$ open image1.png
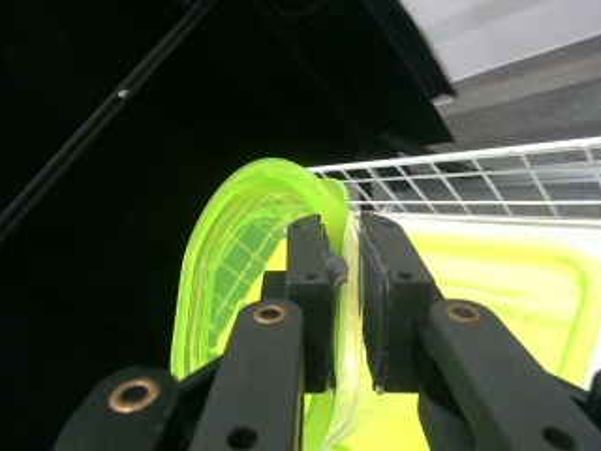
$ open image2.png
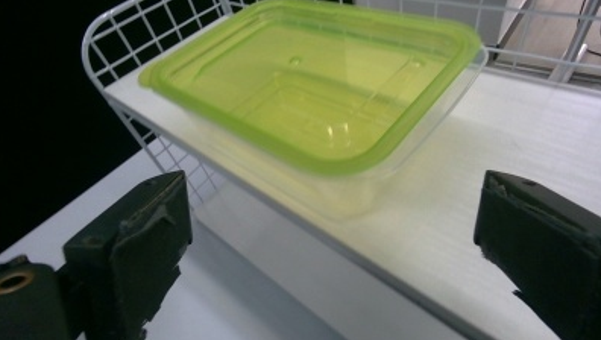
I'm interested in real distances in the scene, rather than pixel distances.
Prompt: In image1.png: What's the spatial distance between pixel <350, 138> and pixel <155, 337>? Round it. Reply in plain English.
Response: Pixel <155, 337> lies at a distance from pixel <350, 138> of about 95 cm.

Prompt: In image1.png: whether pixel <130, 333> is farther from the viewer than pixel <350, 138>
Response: nope

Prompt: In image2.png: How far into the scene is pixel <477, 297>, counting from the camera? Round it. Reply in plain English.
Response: Along the camera's viewing axis, pixel <477, 297> is 12 cm out.

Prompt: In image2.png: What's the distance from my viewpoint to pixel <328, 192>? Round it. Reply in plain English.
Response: From where the picture was taken, pixel <328, 192> is about 16 cm away.

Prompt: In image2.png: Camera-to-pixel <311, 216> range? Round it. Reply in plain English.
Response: Pixel <311, 216> has a depth from the camera of 16 cm.

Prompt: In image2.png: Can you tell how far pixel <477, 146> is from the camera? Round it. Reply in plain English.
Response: Pixel <477, 146> lies at roughly 17 cm from the camera.

